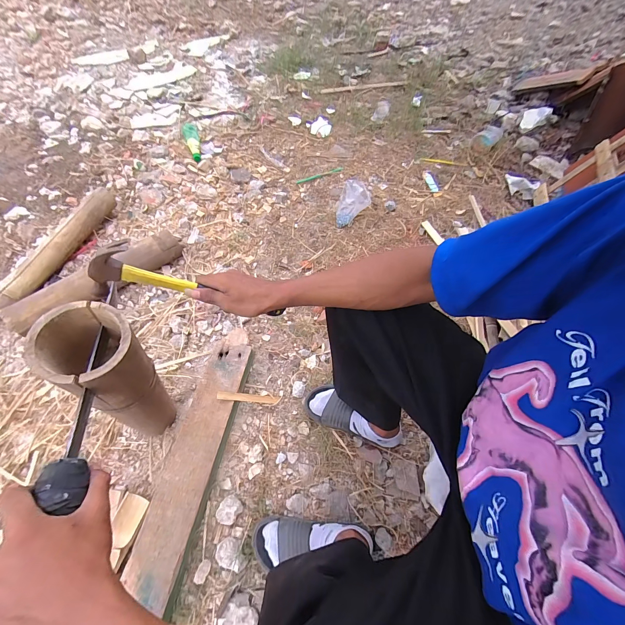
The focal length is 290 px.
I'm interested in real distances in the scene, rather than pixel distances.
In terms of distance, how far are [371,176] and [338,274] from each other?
1070 mm

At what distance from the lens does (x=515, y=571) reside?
0.24 m

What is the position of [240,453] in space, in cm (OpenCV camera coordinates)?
(-18.3, 35.9, 73.4)

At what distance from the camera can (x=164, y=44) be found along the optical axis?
1903 mm

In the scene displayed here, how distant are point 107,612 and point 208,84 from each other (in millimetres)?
2112

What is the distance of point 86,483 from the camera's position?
293 mm

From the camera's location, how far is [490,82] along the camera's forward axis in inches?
75.11

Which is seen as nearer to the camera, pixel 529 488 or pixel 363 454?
pixel 529 488

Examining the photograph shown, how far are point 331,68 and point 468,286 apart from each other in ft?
6.99

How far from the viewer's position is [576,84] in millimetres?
1598

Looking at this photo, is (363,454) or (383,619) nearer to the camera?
(383,619)

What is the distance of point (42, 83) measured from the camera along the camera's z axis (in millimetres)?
1599

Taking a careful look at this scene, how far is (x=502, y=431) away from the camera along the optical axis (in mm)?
297

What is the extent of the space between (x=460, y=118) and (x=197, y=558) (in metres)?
2.17

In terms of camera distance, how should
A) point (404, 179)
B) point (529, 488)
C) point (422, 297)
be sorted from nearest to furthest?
point (529, 488) → point (422, 297) → point (404, 179)

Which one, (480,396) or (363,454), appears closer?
(480,396)

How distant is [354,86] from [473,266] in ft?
6.49

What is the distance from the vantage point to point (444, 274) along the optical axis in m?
0.33

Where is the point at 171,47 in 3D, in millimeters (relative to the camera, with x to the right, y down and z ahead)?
(-907, -1707, 1864)

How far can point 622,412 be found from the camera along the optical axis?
0.20 metres

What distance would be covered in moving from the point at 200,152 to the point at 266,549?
1494mm

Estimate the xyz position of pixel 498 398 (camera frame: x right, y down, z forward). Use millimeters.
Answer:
(203, 94, 315)

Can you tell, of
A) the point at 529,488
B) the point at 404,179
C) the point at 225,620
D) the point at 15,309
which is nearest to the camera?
the point at 529,488
